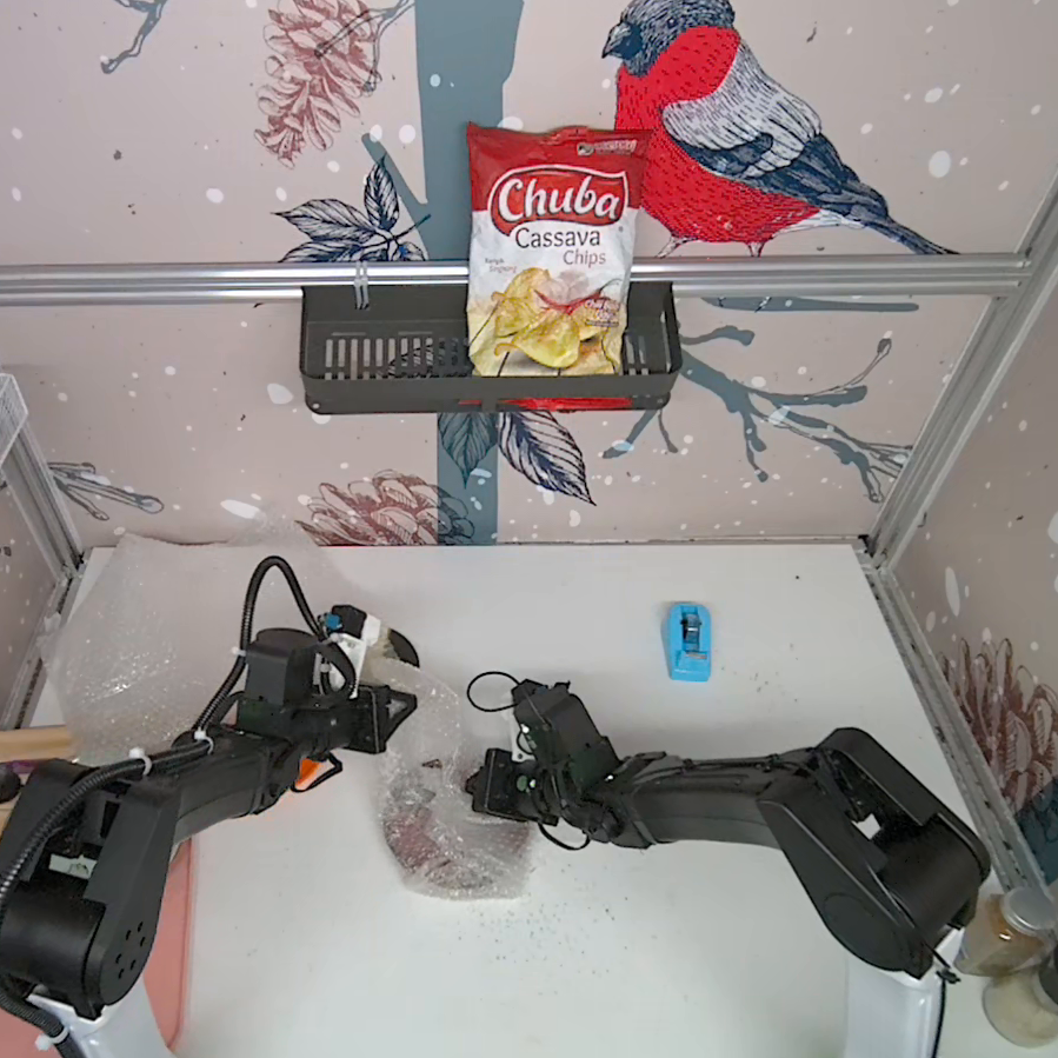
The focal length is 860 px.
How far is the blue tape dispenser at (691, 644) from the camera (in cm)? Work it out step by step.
Actual size: about 11.2 cm
Edges: (691, 600), (691, 687)
Apparent size = 687 - 600 = 87 px
Distance = focal length * actual size / apparent size = 860 * 11.2 / 87 = 110.7 cm
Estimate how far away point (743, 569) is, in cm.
120.8
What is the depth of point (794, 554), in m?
1.224
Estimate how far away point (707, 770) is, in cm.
64.6
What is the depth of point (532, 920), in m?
0.889
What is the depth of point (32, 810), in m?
0.515
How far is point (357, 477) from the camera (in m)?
1.182
